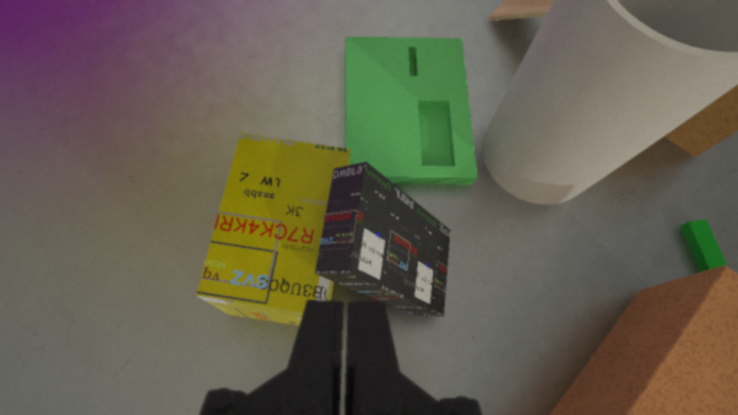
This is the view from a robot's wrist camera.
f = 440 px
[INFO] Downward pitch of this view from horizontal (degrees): 68 deg
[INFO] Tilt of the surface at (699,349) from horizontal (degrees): 0 deg
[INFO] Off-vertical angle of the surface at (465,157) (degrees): 90 deg
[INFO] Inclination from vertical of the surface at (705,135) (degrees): 0 deg
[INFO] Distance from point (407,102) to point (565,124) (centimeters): 13 cm
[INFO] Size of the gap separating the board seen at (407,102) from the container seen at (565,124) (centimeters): 1 cm
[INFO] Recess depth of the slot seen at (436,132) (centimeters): 1 cm
